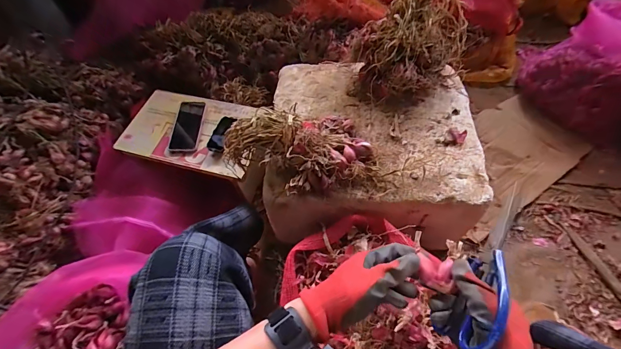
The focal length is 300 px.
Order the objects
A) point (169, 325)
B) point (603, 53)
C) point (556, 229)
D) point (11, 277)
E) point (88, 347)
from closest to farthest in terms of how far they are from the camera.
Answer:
point (169, 325) → point (88, 347) → point (11, 277) → point (556, 229) → point (603, 53)

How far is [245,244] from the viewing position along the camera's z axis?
577 millimetres

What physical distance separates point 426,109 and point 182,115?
63.4cm

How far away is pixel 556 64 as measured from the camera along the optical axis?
3.145 feet

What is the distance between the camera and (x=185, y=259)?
343mm

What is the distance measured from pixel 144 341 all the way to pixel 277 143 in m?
0.356

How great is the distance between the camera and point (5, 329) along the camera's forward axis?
53.4cm

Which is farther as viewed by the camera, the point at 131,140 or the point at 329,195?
the point at 131,140

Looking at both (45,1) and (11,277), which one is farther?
(45,1)

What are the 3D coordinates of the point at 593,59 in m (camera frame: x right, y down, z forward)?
(0.875, -0.357, 0.921)

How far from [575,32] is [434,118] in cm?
75.3

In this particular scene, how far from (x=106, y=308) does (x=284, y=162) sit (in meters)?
0.439

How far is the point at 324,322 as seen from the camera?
12.23 inches

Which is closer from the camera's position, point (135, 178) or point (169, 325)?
point (169, 325)

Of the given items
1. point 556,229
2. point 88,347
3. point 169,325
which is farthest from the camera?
point 556,229

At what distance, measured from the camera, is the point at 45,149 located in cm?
74.5

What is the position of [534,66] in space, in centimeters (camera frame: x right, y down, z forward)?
(78.5, -37.8, 104.4)

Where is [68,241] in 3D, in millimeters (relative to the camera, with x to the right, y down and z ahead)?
(-617, 170, 760)

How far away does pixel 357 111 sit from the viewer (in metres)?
0.675

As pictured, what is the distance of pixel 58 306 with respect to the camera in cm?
57.2

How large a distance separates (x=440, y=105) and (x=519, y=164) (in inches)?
18.30

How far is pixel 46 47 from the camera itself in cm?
90.4

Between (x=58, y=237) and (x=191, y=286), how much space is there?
64.4 centimetres
